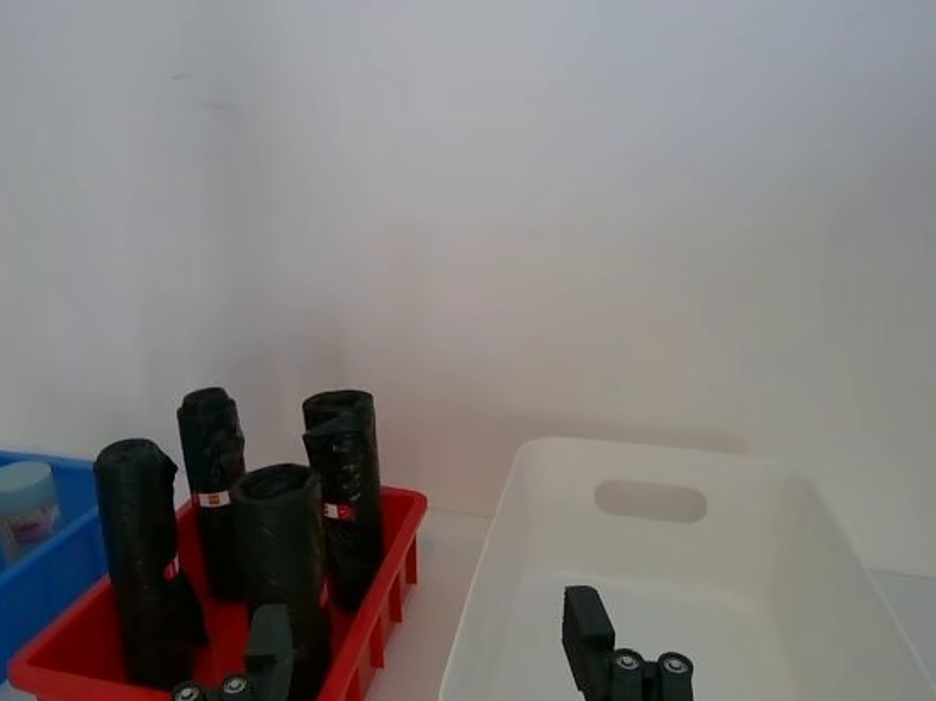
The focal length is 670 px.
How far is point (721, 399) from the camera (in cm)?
51.5
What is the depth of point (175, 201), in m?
0.582
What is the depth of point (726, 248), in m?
0.474
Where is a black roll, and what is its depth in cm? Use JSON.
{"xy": [160, 611], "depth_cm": 39.1}
